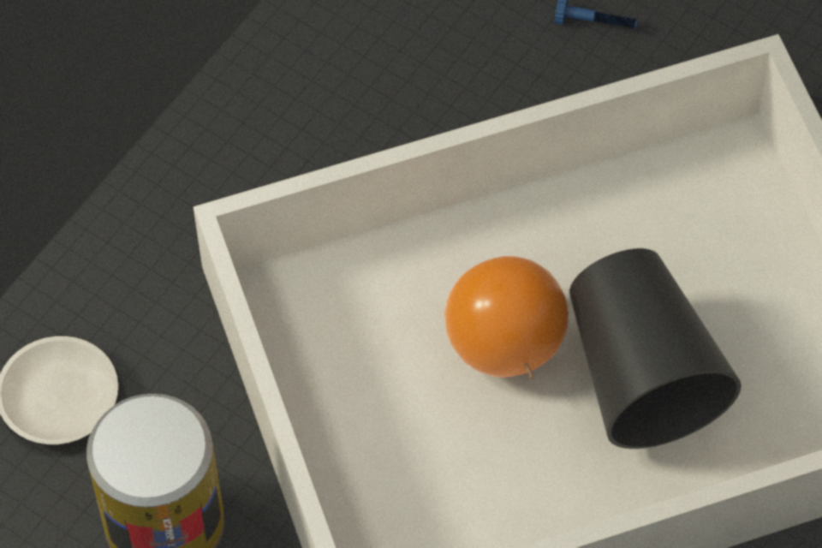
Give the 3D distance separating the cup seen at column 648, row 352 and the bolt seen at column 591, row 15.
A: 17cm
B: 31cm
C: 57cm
B
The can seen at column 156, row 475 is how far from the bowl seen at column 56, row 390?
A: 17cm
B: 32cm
A
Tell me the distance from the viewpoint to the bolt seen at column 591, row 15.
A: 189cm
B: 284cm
A
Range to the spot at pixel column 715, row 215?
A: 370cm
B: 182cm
B
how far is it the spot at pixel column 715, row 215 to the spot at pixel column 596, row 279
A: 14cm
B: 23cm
A
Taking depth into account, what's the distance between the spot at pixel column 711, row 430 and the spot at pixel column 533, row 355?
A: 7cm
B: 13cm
B
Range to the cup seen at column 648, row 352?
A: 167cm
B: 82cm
A
